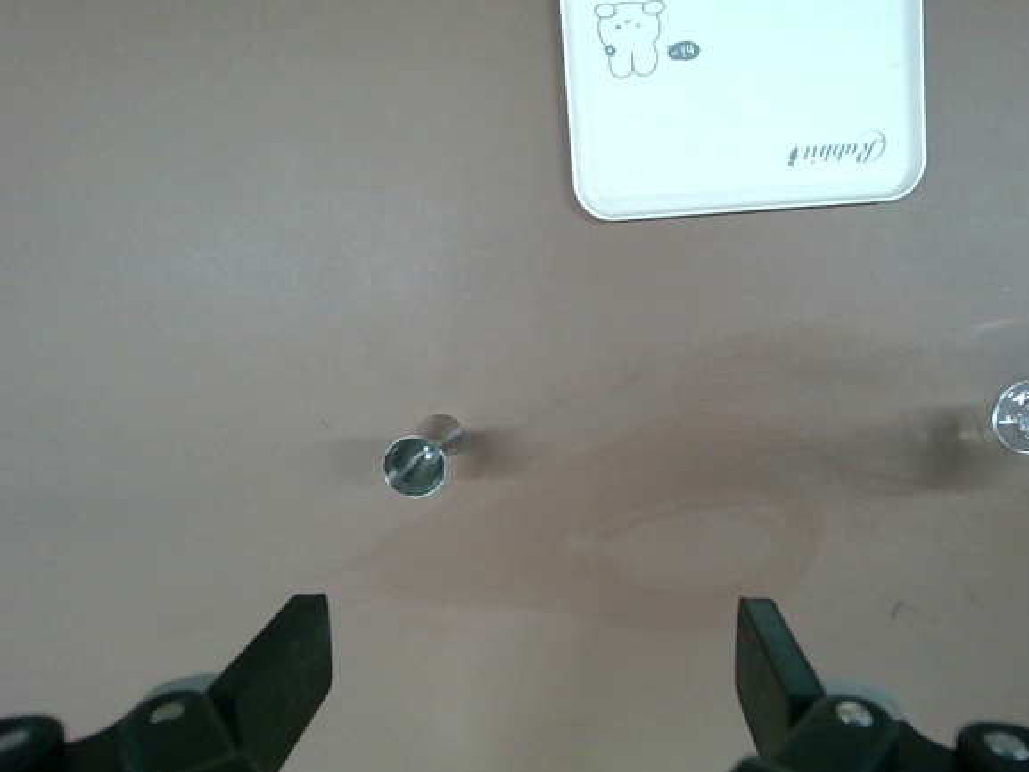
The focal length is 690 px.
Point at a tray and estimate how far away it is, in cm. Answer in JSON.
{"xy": [746, 75], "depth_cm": 59.7}
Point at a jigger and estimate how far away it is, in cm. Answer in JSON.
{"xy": [414, 459], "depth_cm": 52.4}
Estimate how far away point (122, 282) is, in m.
0.61
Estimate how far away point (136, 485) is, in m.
0.63
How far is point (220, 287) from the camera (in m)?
0.61
